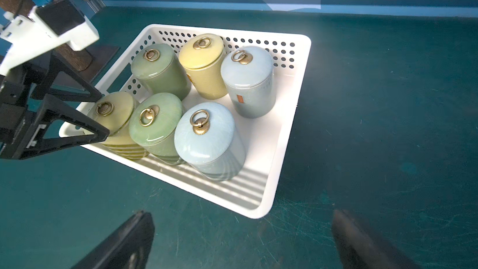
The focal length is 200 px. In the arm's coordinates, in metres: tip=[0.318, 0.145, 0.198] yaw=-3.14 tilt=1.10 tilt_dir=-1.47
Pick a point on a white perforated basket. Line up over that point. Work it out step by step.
White perforated basket: pixel (245, 193)
Where the gripper would land: (266, 254)
Gap right in the picture: about -0.026 m
Gap up in the picture: about 0.069 m
Picture right, in the arm's axes = (cos(yaw), sin(yaw)) = (cos(-3.14), sin(-3.14)) = (-1.000, -0.002)
Picture up, in the arm's axes = (-sin(yaw), cos(yaw)) = (0.002, -1.000)
Move = gap right * picture right + gap up * picture up = -0.026 * (-1.000, -0.002) + 0.069 * (0.002, -1.000) = (0.026, -0.069) m
New position = tip + move = (0.318, 0.145) + (0.026, -0.069) = (0.344, 0.076) m
Length of the move = sqrt(0.026^2 + (-0.069)^2) = 0.074 m
Lined up to begin with (within 0.02 m)? 0.074 >= 0.02, so no
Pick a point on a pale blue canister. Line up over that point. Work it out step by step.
Pale blue canister: pixel (208, 144)
Where the gripper would land: (266, 254)
Gap right in the picture: about -0.055 m
Gap up in the picture: about 0.098 m
Picture right, in the arm's axes = (cos(yaw), sin(yaw)) = (cos(-3.14), sin(-3.14)) = (-1.000, -0.002)
Picture up, in the arm's axes = (-sin(yaw), cos(yaw)) = (0.002, -1.000)
Move = gap right * picture right + gap up * picture up = -0.055 * (-1.000, -0.002) + 0.098 * (0.002, -1.000) = (0.055, -0.098) m
New position = tip + move = (0.318, 0.145) + (0.055, -0.098) = (0.373, 0.047) m
Length of the move = sqrt(0.055^2 + (-0.098)^2) = 0.112 m
Lined up to begin with (within 0.02 m)? 0.112 >= 0.02, so no
